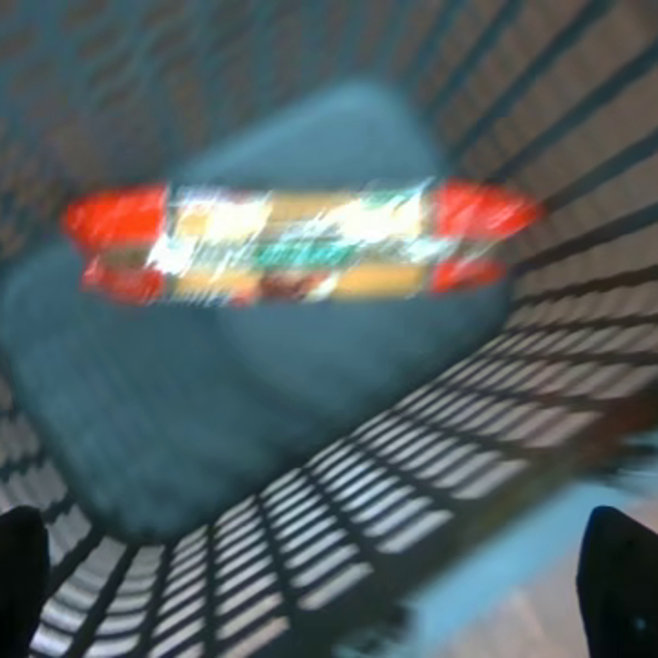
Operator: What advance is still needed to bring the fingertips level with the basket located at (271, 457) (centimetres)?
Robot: approximately 27.4 centimetres
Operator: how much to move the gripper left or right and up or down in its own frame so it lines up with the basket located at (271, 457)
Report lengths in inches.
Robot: left: 0.9 inches; down: 7.8 inches
